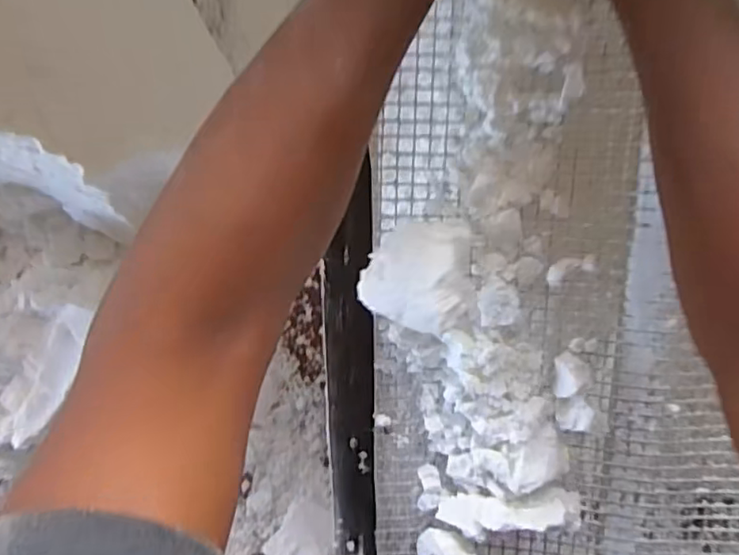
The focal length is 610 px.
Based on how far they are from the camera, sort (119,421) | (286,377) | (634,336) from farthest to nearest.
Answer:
(286,377)
(634,336)
(119,421)

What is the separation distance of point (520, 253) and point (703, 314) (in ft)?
0.44

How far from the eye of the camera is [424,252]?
34.8 cm

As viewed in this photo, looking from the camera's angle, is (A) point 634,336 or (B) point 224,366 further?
(A) point 634,336

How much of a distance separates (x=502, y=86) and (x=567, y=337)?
17.0 cm

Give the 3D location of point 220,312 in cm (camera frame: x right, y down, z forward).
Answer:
(-5.9, 1.4, 24.7)

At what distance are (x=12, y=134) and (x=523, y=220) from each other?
0.41m

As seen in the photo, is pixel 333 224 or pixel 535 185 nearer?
pixel 333 224

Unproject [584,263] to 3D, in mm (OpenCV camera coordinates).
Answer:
(139, -9, 385)

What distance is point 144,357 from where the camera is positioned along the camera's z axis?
9.26 inches

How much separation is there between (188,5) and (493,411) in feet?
1.55

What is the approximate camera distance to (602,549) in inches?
17.02

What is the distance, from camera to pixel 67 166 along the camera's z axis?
0.52 metres

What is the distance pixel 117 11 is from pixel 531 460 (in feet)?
1.68

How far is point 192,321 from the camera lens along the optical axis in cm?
24.2

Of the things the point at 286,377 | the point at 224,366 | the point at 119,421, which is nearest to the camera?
the point at 119,421

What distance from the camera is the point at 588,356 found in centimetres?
39.8

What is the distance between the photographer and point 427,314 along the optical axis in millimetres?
350

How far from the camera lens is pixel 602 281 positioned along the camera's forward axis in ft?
1.26

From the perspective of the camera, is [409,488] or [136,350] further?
[409,488]

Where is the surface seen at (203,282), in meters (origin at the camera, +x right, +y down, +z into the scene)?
(-0.065, 0.002, 0.245)

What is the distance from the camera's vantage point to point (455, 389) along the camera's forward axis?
1.338ft

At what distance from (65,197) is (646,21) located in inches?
20.53
